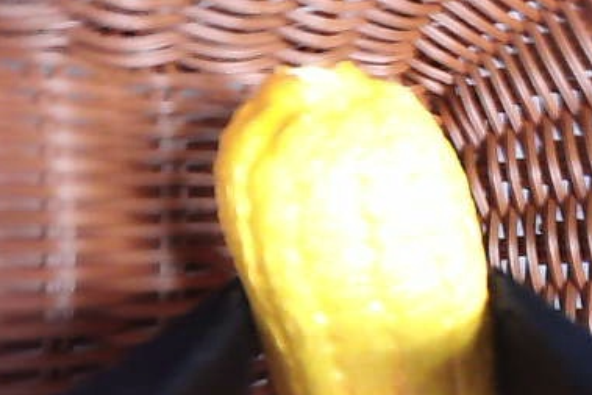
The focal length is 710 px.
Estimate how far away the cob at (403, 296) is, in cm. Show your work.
True size ≈ 4.7 cm
Endpoints: (258, 325), (486, 280)
Size in pixels = √((486 − 258)² + (325 − 280)²) = 232 px
Depth = focal length × true size / size in pixels = 710 × 4.7 / 232 = 14.4 cm
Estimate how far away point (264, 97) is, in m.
0.140
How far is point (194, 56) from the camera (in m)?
0.211
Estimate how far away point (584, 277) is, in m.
0.211
